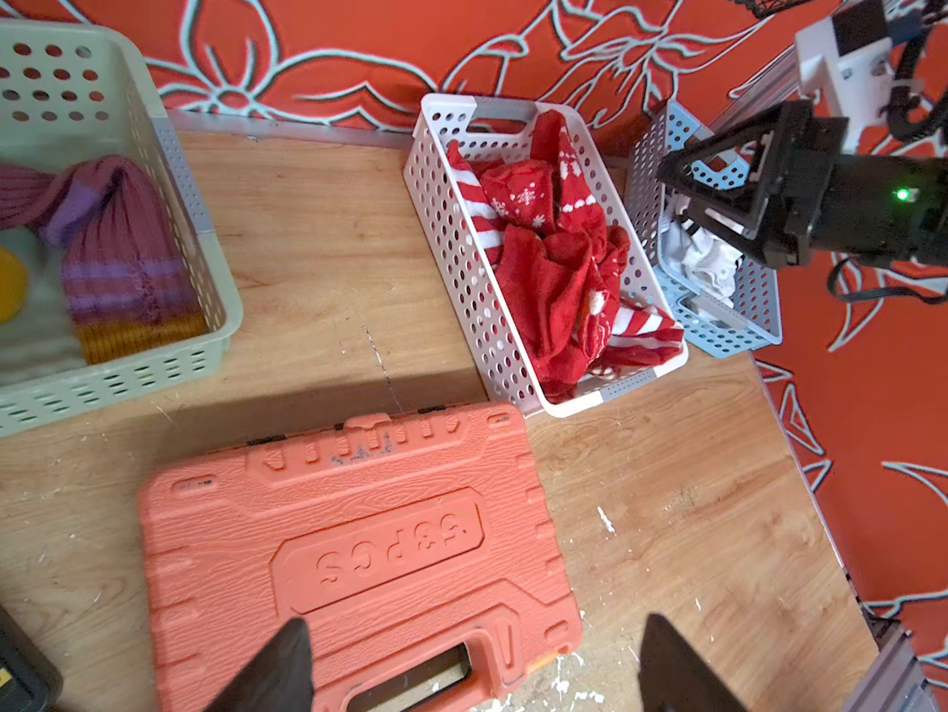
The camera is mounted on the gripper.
How much reach is still needed along the approach axis to get level with the orange case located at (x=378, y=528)?
[A] 16.2 centimeters [B] 7.7 centimeters [C] 72.3 centimeters [D] 34.2 centimeters
Answer: A
Tell me the sideways offset of the orange case relative to the end effector.
[A] 6.2 centimeters to the left [B] 6.2 centimeters to the right
Answer: A
